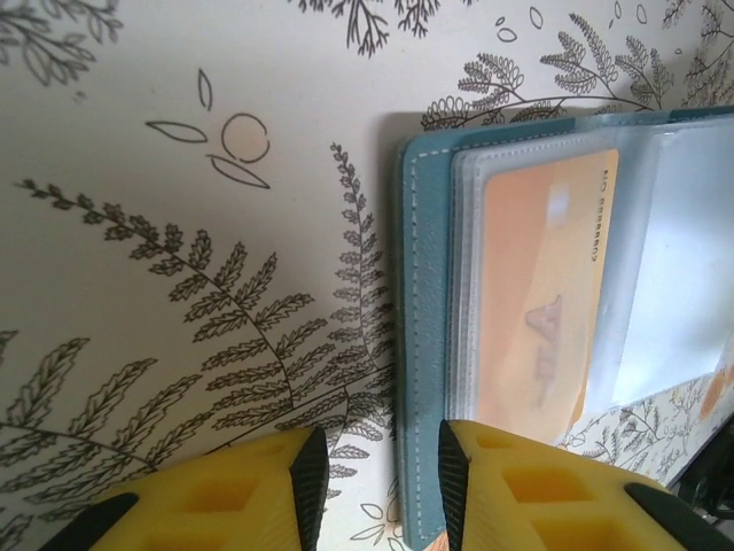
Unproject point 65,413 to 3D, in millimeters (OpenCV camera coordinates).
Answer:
(-43, 19, 62)

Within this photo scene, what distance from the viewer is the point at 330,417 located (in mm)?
94

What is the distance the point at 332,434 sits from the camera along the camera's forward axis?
0.311 ft

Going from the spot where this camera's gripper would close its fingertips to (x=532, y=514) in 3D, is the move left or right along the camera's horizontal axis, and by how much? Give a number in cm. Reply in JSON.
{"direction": "right", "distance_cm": 1.9}

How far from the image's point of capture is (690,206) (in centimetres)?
13.7

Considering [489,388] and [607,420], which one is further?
[607,420]

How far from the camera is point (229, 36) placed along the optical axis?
0.061 m

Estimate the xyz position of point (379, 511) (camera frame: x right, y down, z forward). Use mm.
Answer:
(2, 60, 113)

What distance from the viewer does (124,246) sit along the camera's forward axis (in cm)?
6.1

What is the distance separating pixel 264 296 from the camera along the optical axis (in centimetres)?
7.6

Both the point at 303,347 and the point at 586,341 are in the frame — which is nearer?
the point at 303,347

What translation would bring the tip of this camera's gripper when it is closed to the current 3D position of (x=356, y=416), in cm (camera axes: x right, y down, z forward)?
(-0.5, -0.4, 0.4)

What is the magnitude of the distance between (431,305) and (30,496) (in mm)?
73

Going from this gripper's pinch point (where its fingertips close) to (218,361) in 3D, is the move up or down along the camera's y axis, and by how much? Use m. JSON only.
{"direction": "up", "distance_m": 0.020}

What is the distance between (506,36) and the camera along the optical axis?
0.093 m

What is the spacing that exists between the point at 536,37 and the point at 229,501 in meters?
0.110

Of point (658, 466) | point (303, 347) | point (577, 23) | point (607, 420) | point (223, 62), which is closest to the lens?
point (223, 62)

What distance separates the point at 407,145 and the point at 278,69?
26 millimetres

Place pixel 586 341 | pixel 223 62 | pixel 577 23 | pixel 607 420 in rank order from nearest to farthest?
pixel 223 62 < pixel 577 23 < pixel 586 341 < pixel 607 420

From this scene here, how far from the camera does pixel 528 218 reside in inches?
3.85

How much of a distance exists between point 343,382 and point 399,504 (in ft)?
0.155

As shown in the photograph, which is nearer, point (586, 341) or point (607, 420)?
point (586, 341)

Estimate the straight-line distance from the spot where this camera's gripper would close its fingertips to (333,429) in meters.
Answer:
0.010

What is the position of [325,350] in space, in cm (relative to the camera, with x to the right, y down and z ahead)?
(-0.9, 1.5, 8.7)

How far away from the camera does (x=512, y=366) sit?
0.111 meters

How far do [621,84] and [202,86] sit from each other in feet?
0.383
